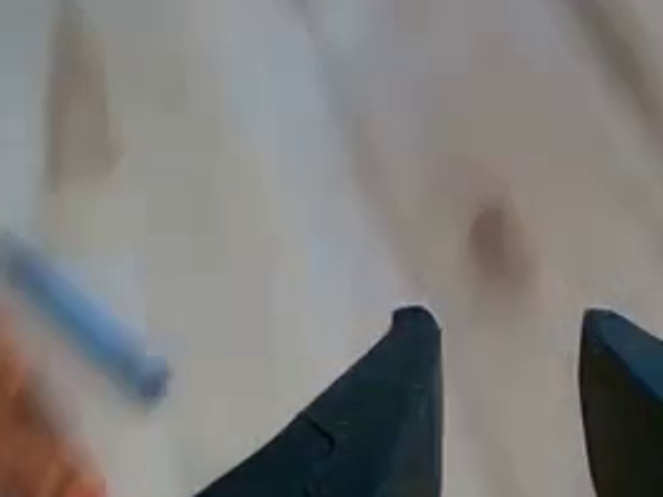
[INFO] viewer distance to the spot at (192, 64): 34.0 centimetres.
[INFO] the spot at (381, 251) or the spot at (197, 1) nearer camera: The spot at (381, 251).
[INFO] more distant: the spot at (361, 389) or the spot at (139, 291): The spot at (139, 291).
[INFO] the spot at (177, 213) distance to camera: 30.6 centimetres.
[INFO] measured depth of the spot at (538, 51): 30.2 centimetres.
